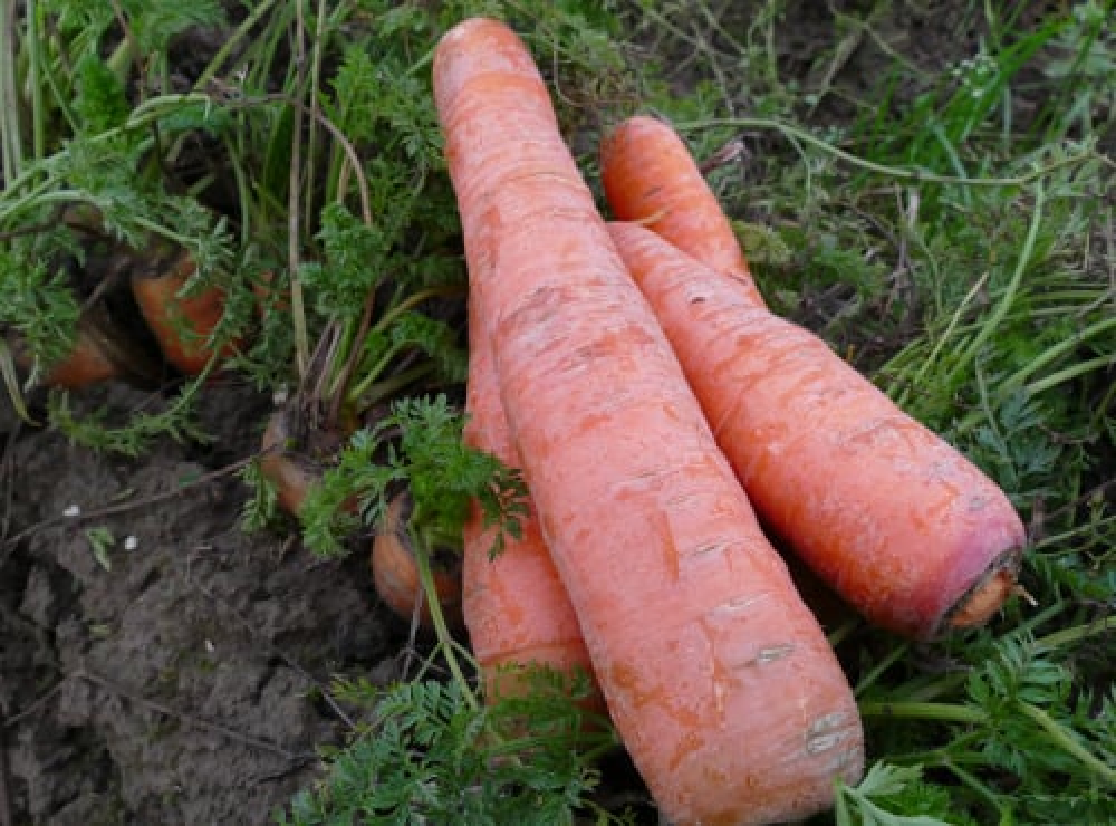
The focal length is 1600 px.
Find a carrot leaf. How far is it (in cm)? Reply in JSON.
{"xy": [418, 469], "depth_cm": 52.9}
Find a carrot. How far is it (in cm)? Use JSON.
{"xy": [833, 454], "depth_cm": 51.8}
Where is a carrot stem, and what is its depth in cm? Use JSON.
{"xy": [443, 623], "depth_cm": 54.0}
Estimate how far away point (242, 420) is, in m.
0.650
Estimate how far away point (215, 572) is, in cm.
59.9
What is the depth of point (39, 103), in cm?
65.9
